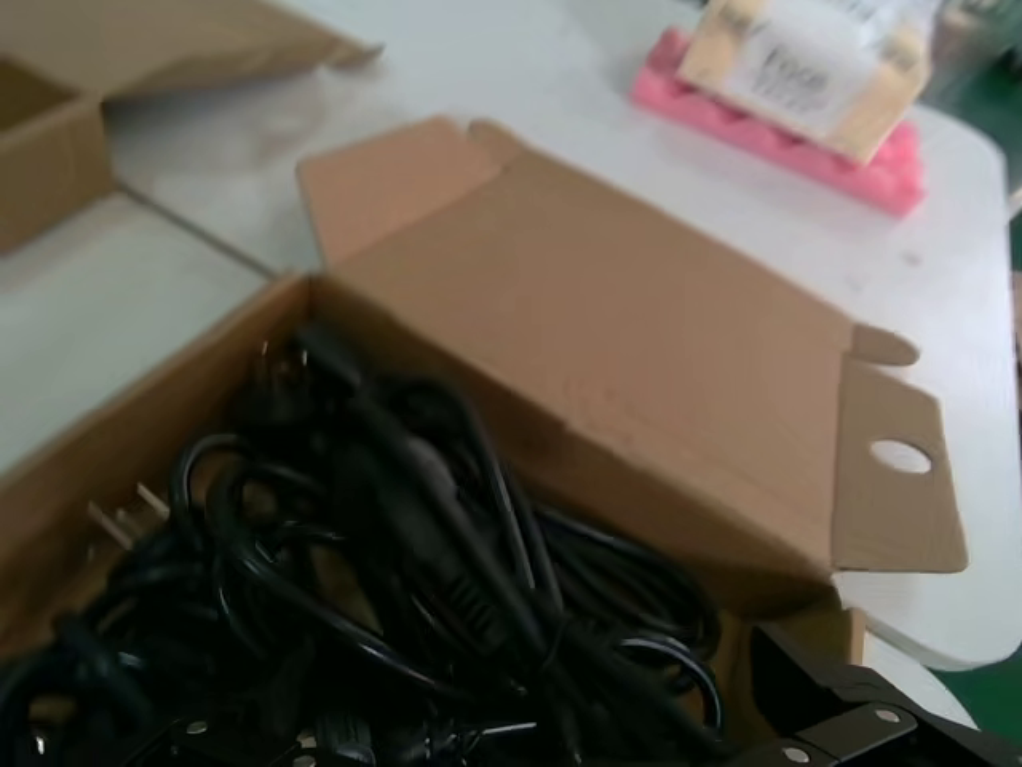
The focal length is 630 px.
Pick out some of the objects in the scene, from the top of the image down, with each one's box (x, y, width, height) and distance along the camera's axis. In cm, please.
- open brown cardboard box: [0, 0, 377, 252]; 31.5 cm
- pink egg carton: [631, 29, 294, 187]; 46.6 cm
- open brown cardboard box: [0, 120, 965, 620]; 27.6 cm

